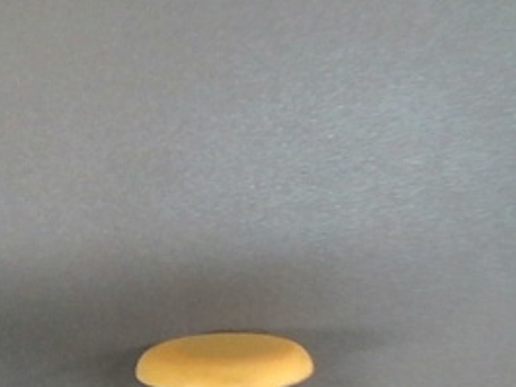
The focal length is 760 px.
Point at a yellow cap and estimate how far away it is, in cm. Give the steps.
Location: (219, 372)
Opposite edges: (135, 373), (309, 373)
Size in pixels = 309 − 135 = 174 px
Physical size ≈ 3.8 cm
Distance = focal length × physical size / size in pixels = 760 × 3.8 / 174 = 16.6 cm
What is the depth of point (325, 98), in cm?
18.2
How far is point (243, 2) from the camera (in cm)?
18.0
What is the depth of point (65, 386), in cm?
18.9
